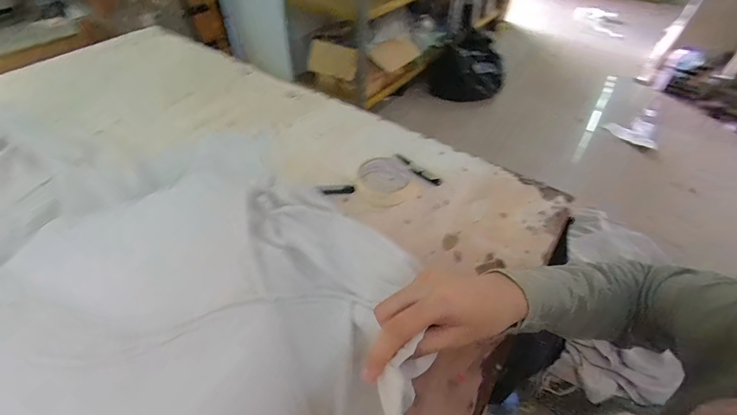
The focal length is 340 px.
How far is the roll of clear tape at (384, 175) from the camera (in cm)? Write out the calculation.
Edges: (357, 175), (412, 175)
Actual size ≈ 9.0 cm
Size in pixels = 412 - 357 = 55 px
Depth = focal length × actual size / size in pixels = 340 × 9.0 / 55 = 55.6 cm
